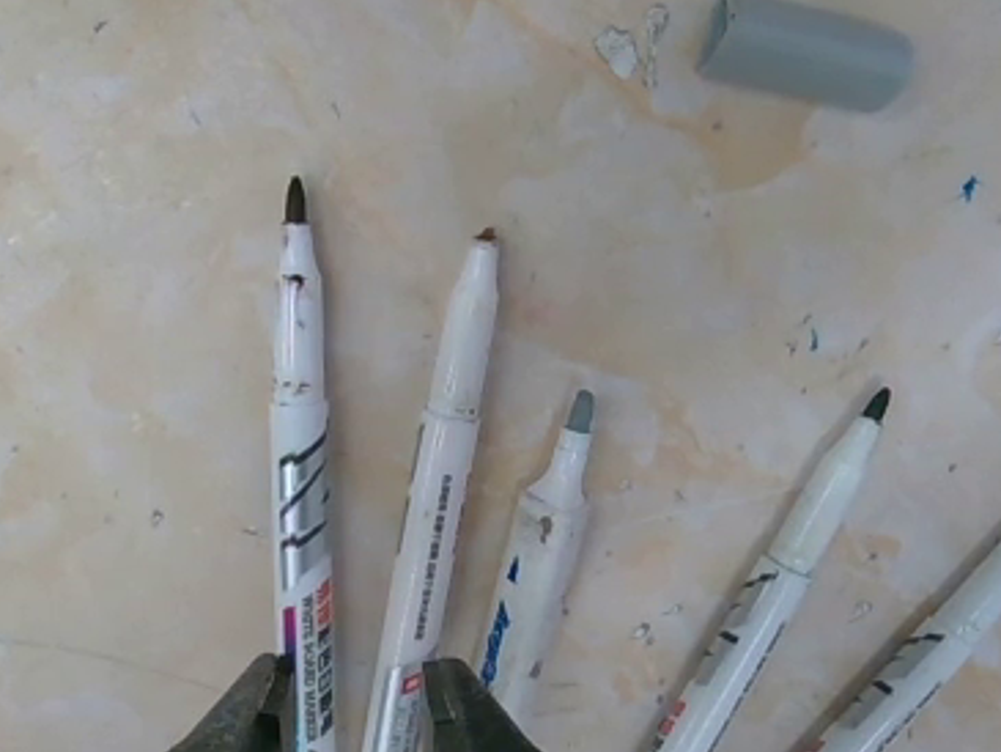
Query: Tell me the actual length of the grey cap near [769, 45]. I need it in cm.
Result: 3.1 cm end to end.
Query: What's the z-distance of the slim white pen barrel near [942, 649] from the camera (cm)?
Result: 19.6 cm.
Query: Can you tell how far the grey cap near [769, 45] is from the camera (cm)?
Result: Depth: 16.1 cm.
